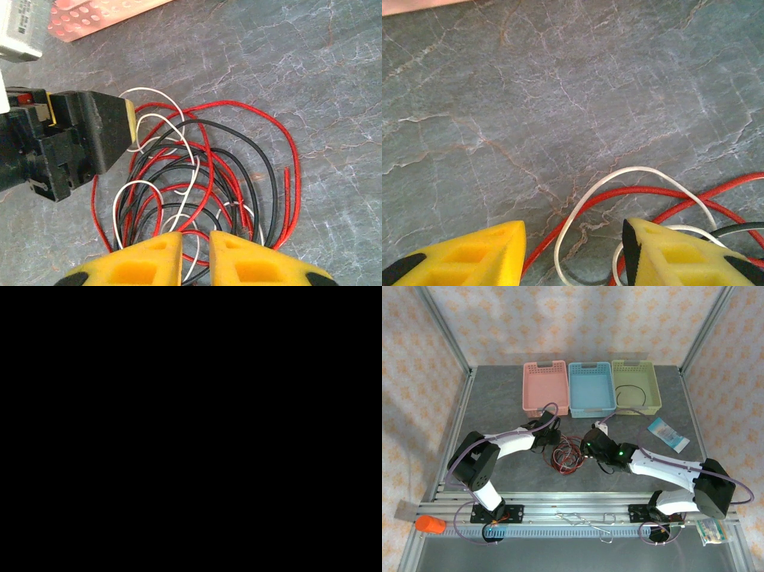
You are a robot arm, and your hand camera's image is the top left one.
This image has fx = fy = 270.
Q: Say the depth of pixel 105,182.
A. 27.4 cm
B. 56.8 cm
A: A
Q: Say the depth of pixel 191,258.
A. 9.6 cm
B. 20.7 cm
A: B
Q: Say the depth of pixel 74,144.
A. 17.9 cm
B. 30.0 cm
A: A
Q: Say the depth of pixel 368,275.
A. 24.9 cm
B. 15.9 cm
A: B
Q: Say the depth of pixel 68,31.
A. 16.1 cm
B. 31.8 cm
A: B
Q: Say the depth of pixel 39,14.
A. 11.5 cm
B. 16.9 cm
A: B
